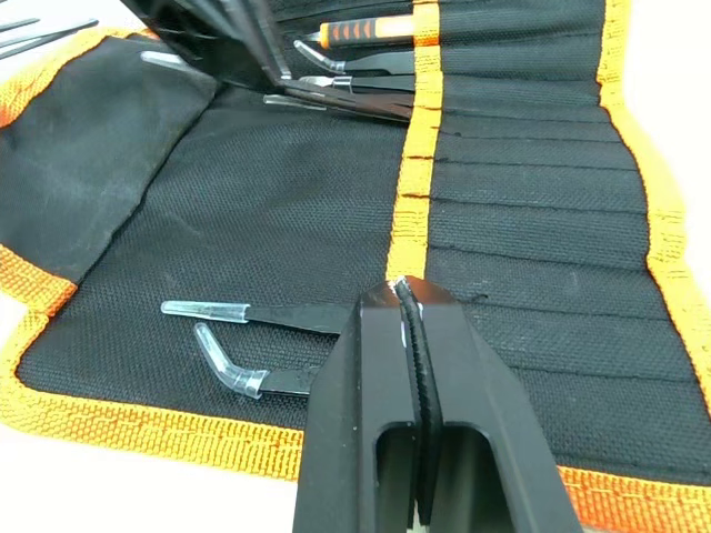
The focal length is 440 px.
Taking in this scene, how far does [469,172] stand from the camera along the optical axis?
0.133 meters

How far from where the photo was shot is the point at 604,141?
0.450 feet

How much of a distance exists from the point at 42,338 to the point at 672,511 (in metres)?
0.143

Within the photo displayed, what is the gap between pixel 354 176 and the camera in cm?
13.8

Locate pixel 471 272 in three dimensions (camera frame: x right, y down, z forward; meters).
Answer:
(0.029, 0.002, 0.111)

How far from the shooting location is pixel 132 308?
115 mm

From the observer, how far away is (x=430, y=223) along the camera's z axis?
12.3 centimetres

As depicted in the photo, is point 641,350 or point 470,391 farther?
point 641,350

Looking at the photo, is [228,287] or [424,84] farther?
[424,84]

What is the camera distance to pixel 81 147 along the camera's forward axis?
0.146 metres

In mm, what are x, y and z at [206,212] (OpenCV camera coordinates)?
(-46, -16, 135)

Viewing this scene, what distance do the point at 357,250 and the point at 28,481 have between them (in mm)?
88

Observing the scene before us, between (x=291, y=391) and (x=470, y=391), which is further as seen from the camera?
(x=291, y=391)

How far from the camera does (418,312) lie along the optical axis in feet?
0.263

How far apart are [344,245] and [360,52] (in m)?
0.107

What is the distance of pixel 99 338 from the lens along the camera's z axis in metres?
0.109

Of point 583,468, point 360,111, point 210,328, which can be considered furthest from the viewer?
point 360,111

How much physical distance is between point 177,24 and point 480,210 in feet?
0.367

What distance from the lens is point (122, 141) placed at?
0.504 feet

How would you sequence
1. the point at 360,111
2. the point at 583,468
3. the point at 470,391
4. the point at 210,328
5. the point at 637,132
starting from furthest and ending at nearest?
the point at 360,111
the point at 637,132
the point at 210,328
the point at 583,468
the point at 470,391

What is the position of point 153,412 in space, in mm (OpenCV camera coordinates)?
(-45, 33, 97)

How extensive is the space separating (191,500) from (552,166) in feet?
0.417

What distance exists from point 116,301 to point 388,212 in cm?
7.9
